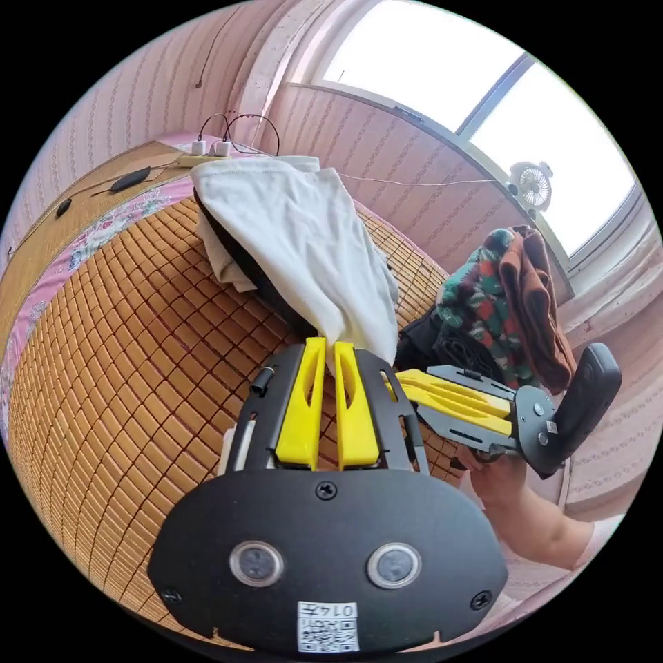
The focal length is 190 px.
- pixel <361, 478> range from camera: 1.9 inches
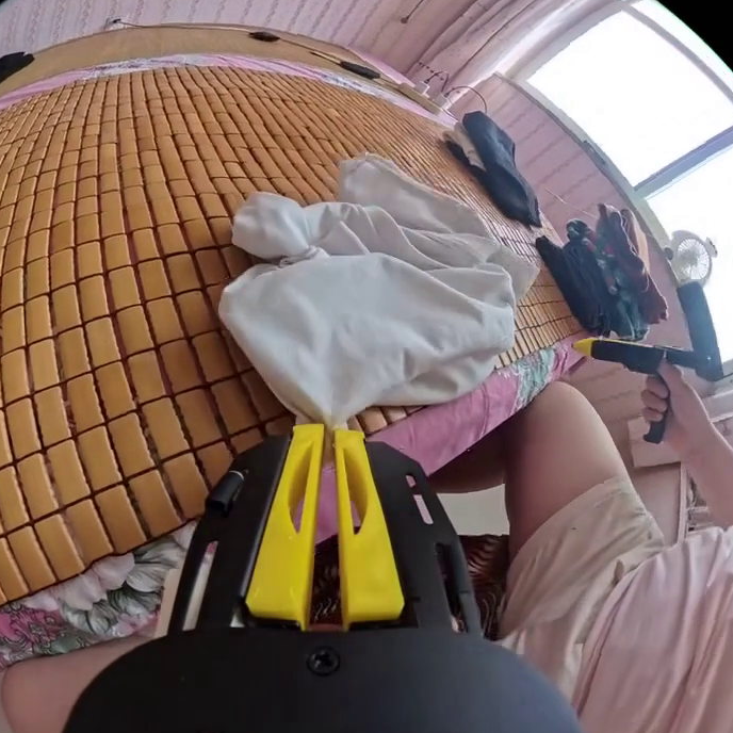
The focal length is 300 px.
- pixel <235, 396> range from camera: 8.3 inches
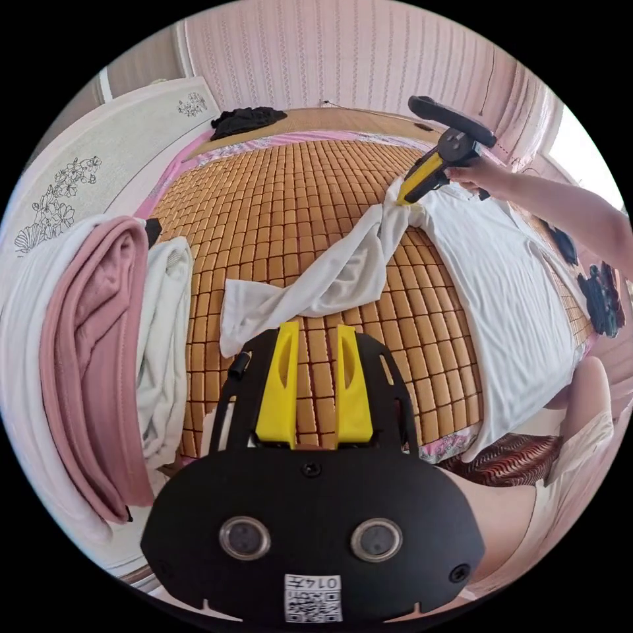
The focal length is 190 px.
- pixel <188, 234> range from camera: 11.6 inches
